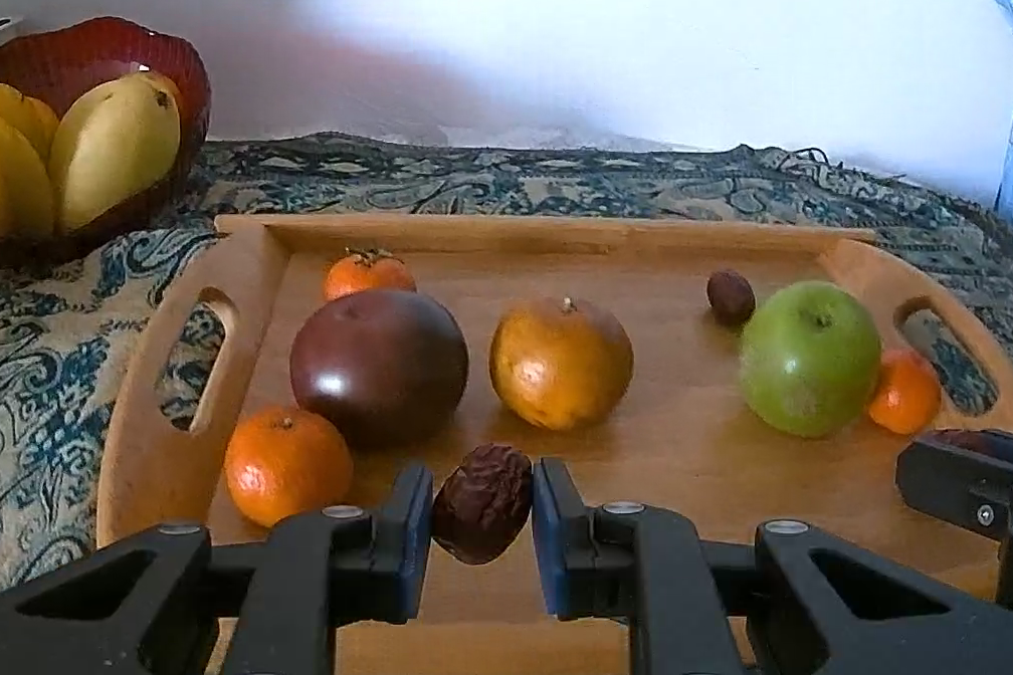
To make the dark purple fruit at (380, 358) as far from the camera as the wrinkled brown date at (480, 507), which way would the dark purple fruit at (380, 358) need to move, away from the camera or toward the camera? toward the camera
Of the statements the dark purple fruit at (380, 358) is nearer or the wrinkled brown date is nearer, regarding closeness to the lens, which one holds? the wrinkled brown date is nearer
